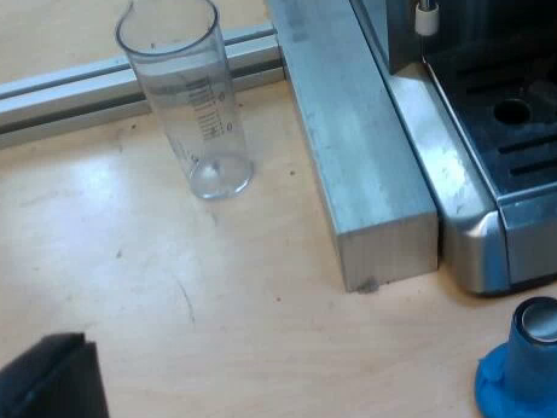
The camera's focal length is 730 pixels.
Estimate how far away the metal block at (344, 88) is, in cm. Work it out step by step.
Actual size ≈ 5.2 cm
Endpoints: (295, 102), (381, 78)
Size in pixels = √((381 - 295)² + (102 - 78)²) = 89 px
Depth = focal length × actual size / size in pixels = 730 × 5.2 / 89 = 42.7 cm
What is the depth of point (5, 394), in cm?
9.4
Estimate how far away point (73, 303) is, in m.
0.411
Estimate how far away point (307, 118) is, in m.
0.409
